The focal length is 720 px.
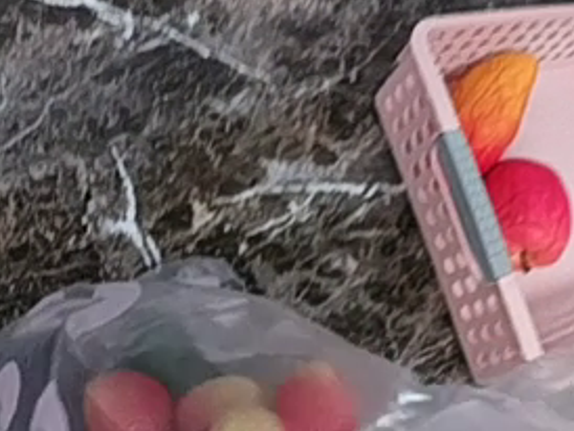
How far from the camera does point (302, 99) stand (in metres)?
0.44

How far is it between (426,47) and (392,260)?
0.420ft

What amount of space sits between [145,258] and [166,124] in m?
0.08

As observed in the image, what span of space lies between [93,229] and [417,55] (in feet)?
0.64

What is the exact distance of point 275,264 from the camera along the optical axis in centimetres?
40.2

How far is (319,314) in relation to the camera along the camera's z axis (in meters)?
0.40

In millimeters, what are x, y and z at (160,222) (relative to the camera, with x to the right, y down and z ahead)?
(-69, 4, 389)

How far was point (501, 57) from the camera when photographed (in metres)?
0.43

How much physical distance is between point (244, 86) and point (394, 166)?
105 mm

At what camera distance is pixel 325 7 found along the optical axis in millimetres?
465

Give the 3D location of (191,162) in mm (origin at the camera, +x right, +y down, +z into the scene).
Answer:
(-54, -30, 405)

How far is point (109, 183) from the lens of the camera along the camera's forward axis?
0.39 metres

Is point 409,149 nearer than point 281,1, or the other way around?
point 409,149

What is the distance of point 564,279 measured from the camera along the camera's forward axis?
17.81 inches

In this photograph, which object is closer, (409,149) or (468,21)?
(468,21)

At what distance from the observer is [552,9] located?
0.41m

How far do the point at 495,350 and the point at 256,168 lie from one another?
0.561 feet

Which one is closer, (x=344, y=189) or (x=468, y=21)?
(x=468, y=21)

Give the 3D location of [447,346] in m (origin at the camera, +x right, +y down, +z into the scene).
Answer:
(0.095, 0.078, 0.417)

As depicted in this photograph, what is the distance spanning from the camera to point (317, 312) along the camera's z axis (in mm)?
399

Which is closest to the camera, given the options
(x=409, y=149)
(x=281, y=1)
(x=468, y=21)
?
(x=468, y=21)

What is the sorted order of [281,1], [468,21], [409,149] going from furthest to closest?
[281,1] > [409,149] > [468,21]

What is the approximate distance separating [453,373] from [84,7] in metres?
0.31
